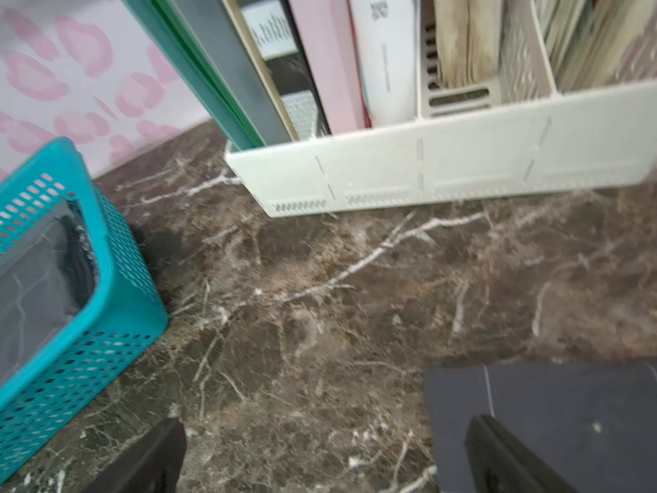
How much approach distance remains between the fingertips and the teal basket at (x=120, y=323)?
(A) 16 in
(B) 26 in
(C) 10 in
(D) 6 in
D
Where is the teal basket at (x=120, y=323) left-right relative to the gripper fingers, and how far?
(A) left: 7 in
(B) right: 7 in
A
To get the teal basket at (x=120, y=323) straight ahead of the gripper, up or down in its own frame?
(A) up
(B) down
B
